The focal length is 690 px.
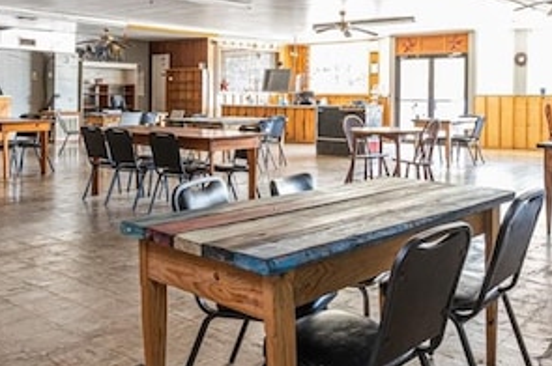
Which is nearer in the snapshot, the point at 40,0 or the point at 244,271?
the point at 244,271

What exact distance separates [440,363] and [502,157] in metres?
10.3

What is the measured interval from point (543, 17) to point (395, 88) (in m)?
4.38

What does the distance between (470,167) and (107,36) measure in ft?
24.7

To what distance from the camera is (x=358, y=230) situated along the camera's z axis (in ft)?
6.55

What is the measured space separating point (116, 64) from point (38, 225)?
13706 mm

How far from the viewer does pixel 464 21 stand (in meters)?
13.3

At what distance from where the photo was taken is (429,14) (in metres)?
12.2

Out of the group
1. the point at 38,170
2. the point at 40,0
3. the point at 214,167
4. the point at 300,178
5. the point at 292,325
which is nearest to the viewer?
the point at 292,325

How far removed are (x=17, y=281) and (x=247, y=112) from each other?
1429cm

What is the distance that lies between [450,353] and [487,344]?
252 millimetres

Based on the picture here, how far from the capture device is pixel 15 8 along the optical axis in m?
12.6

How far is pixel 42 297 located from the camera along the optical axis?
12.4 ft

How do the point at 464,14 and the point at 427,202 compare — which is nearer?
the point at 427,202

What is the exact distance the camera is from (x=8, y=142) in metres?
8.91

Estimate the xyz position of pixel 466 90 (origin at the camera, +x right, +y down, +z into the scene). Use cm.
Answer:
(427, -206, 1511)

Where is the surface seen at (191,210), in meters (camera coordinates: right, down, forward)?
(-0.28, 0.09, 2.38)

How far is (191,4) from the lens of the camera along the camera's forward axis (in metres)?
12.0

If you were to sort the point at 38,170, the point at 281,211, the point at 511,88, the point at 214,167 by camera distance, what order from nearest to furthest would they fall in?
the point at 281,211
the point at 214,167
the point at 38,170
the point at 511,88

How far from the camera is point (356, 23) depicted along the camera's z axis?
12842 millimetres

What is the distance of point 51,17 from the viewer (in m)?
13.9

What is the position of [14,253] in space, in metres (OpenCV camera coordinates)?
(-1.79, 0.49, 4.85)

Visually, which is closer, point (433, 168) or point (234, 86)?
point (433, 168)
